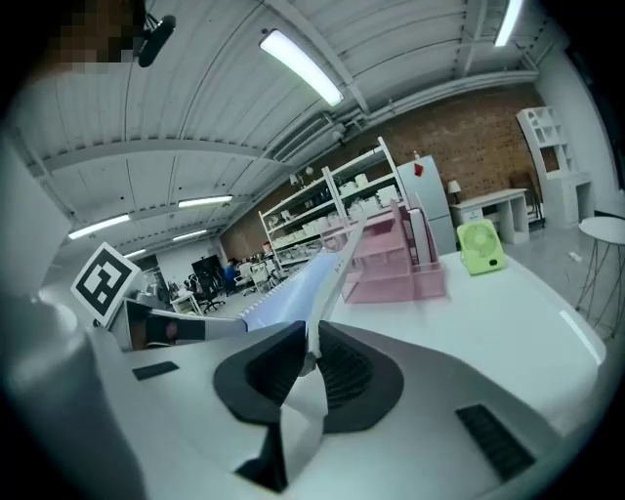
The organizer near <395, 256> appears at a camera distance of 0.4m.
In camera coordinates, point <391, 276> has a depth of 0.4m.
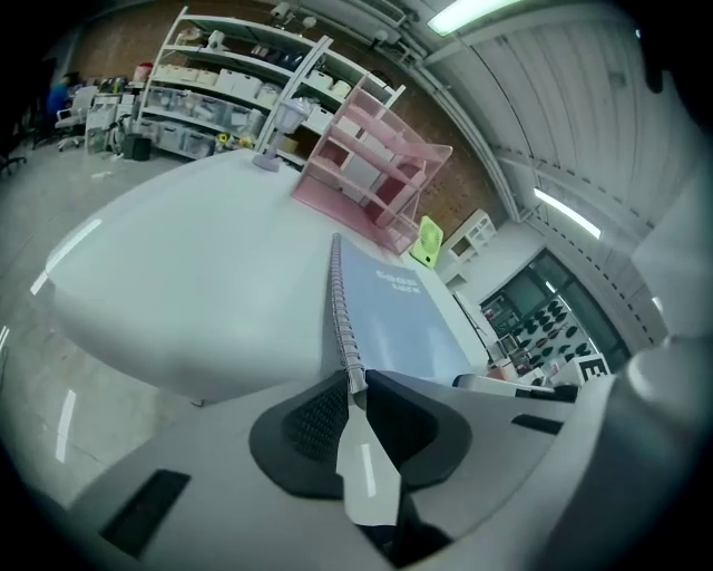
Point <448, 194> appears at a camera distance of 2.7m.
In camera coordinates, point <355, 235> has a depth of 0.4m.
